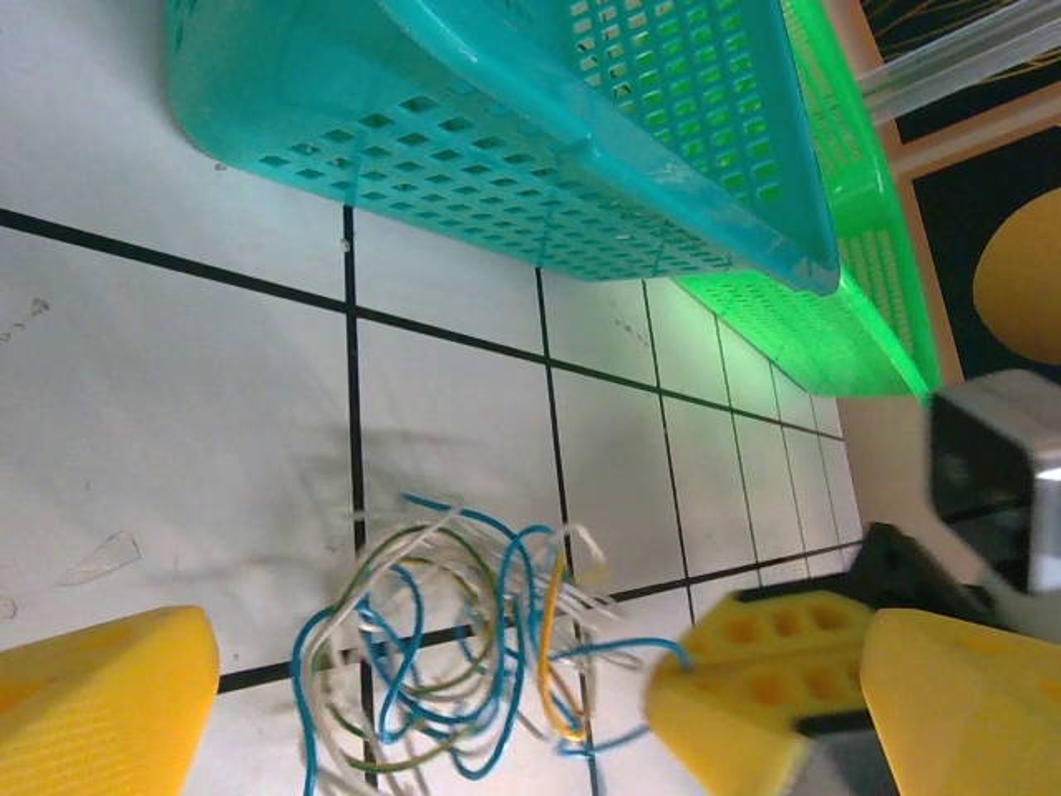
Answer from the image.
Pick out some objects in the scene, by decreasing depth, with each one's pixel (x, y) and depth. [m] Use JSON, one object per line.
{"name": "green plastic basket", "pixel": [872, 337], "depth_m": 0.400}
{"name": "teal plastic basket", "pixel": [597, 140], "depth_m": 0.118}

